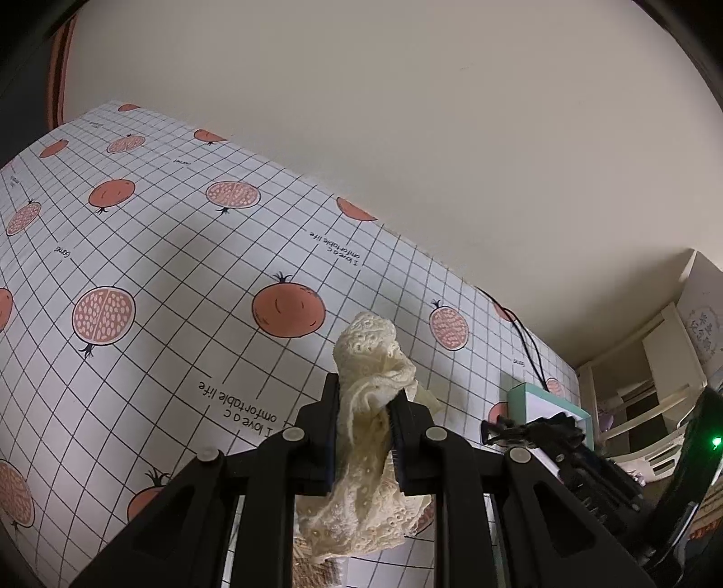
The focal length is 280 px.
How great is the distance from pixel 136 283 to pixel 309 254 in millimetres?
188

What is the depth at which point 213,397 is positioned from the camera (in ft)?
0.604

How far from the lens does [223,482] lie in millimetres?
60

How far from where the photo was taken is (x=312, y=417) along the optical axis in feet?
0.289

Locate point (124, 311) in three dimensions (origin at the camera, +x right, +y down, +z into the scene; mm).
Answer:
(-204, 0, 177)

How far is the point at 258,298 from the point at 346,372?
0.539 ft

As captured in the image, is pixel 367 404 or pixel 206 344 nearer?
pixel 367 404

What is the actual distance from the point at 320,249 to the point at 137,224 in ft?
0.720

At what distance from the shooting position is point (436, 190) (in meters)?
0.403

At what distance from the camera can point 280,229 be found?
30.4cm

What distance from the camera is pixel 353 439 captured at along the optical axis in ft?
0.292

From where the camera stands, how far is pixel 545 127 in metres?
0.267

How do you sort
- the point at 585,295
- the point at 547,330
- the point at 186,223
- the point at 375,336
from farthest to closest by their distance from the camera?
the point at 547,330
the point at 585,295
the point at 186,223
the point at 375,336

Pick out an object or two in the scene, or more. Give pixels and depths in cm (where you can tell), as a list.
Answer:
- pomegranate-print tablecloth [181, 281]: 21.8 cm
- cream lace scrunchie [368, 452]

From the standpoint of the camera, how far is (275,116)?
376 mm

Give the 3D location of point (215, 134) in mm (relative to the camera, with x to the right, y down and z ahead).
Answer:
(-247, -303, 357)

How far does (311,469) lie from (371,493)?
0.034 m

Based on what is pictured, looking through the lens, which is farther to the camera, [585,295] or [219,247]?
[585,295]
